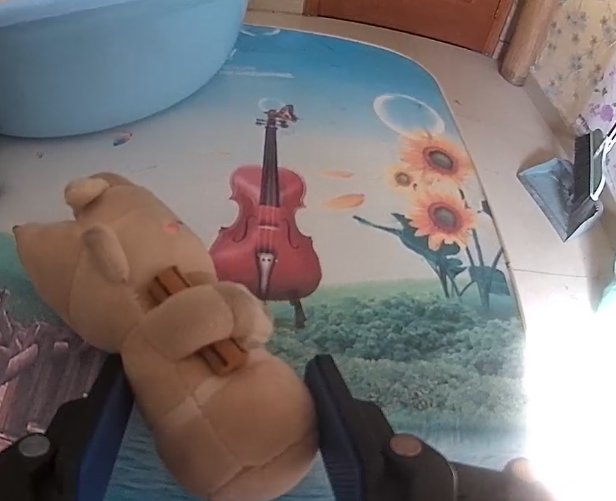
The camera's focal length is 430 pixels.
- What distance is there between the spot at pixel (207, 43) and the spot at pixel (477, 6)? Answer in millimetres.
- ~1815 mm
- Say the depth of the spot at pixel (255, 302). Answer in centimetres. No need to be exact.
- ~11 cm
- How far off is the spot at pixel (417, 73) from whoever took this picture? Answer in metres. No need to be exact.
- ~0.31 m
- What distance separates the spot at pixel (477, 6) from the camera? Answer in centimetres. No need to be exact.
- ~151 cm
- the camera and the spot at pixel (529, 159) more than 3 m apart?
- no
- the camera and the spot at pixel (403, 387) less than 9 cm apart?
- no
